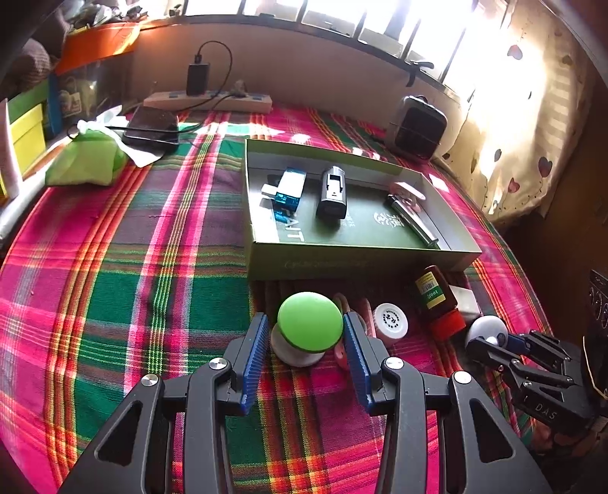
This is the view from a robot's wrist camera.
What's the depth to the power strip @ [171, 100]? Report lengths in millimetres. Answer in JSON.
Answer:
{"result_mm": 309}
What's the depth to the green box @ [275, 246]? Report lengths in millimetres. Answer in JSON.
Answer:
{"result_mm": 129}
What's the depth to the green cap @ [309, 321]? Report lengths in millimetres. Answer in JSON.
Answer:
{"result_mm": 112}
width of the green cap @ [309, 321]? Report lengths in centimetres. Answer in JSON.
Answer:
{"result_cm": 3}
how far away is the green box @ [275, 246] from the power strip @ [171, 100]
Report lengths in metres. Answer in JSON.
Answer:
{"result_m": 0.41}
